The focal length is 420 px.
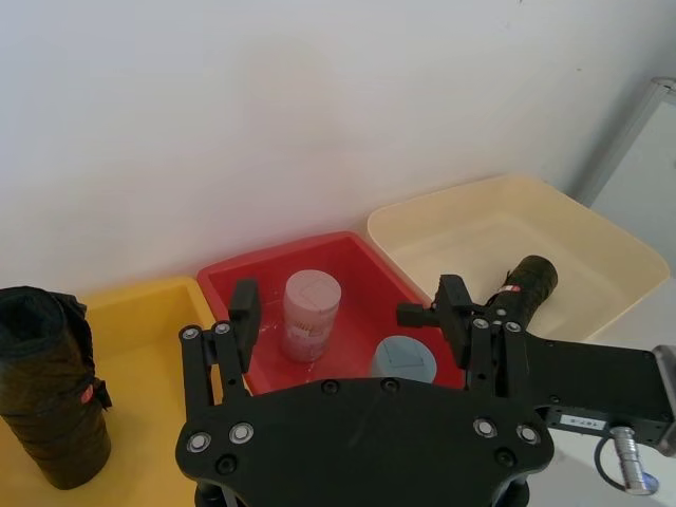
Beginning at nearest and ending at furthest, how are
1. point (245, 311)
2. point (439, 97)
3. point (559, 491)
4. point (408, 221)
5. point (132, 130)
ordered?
point (245, 311), point (132, 130), point (559, 491), point (439, 97), point (408, 221)

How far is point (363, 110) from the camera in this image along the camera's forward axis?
0.416 m

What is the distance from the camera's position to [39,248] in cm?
28.9

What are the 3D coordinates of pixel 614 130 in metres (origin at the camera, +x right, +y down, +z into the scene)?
(0.572, -0.256, 0.849)

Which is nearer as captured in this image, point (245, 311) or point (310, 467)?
point (310, 467)

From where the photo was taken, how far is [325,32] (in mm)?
334

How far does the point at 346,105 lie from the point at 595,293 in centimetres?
45.9

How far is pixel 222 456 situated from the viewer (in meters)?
0.099

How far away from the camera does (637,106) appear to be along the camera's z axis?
81.2cm

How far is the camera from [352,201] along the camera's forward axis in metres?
0.492

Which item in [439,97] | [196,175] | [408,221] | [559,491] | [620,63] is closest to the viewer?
[196,175]

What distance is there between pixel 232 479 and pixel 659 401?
0.210m

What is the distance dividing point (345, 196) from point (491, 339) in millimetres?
351

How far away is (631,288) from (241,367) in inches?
24.49

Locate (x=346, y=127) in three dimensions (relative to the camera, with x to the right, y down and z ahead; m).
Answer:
(0.010, -0.127, 0.415)

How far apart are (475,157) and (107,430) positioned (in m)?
0.550

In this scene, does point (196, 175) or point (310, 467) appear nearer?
point (310, 467)

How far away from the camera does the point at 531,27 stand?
0.492 meters

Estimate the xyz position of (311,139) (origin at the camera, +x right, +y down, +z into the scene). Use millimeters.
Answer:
(-25, -109, 394)

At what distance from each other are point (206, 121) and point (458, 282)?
0.236 m

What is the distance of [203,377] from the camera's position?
0.444 feet

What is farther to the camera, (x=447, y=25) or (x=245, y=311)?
(x=447, y=25)

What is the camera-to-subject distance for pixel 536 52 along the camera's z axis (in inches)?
20.73
